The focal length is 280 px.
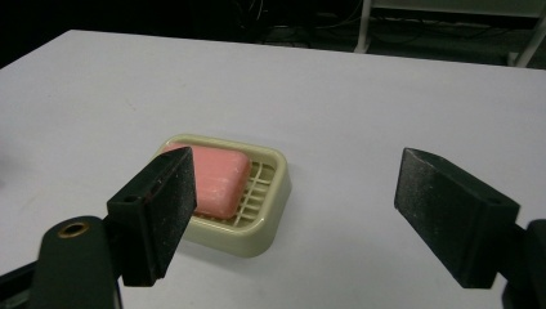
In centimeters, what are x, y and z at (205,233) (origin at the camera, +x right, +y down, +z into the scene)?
(-4.9, 5.8, 20.6)

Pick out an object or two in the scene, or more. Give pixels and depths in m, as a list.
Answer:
- dish (267, 228): 0.204 m

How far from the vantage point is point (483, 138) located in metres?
0.263

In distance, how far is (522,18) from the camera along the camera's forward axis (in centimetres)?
149.4

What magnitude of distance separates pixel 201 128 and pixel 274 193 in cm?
14.8

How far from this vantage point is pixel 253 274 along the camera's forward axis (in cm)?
20.4

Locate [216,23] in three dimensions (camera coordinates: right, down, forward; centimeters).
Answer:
(-29.6, -69.5, 148.6)

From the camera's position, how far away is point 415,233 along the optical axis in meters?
0.210

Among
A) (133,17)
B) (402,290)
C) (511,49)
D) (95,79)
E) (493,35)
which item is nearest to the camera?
(402,290)

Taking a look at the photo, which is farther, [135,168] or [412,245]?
[135,168]

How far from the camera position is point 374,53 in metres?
1.547

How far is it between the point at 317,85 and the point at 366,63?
77mm

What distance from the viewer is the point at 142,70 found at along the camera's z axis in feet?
1.393

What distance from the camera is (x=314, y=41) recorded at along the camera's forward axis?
172.5cm

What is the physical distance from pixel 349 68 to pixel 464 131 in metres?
0.155

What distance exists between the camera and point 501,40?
1497mm

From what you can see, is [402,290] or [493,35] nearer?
[402,290]

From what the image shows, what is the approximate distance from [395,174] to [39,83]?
529mm
